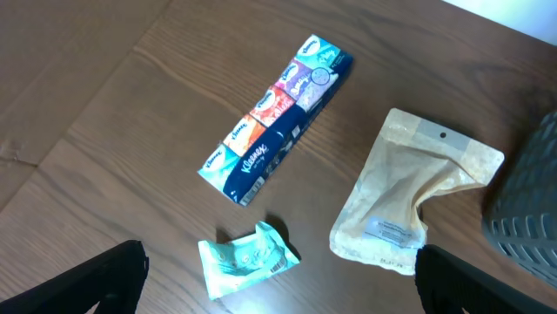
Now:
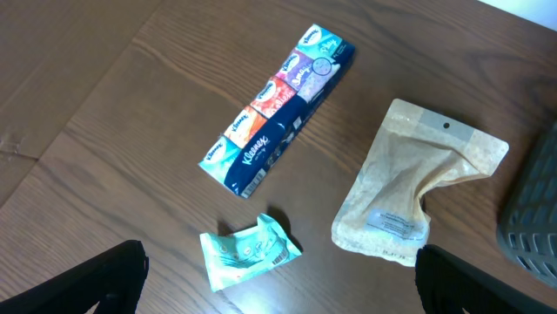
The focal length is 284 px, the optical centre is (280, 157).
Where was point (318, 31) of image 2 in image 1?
[316, 42]
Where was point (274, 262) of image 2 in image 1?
[272, 270]
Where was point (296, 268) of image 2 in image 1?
[294, 276]
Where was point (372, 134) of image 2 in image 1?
[369, 143]
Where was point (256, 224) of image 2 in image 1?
[254, 232]
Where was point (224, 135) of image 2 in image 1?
[223, 143]
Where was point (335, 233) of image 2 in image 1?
[333, 241]
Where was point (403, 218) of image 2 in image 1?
[400, 227]
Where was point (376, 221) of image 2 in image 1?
[374, 229]
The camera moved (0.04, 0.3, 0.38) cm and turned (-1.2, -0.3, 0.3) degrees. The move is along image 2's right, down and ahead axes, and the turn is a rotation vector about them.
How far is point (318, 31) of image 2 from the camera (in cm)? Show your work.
Same point in image 1: (316, 42)
Lens distortion: small
Corrected for the turn = (316, 42) rotated by (1.2, 0.3, -0.3) degrees = (317, 35)
Parallax in y = 35 − 31 = 4 px, too small to triangulate
Depth by eye ≈ 41.3 cm
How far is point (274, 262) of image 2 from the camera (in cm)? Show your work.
Same point in image 1: (272, 270)
Lens distortion: small
Corrected for the turn = (272, 270) rotated by (1.2, 0.3, -0.3) degrees = (274, 263)
Parallax in y = 263 − 262 = 1 px, too small to triangulate
Depth by eye ≈ 36.8 cm
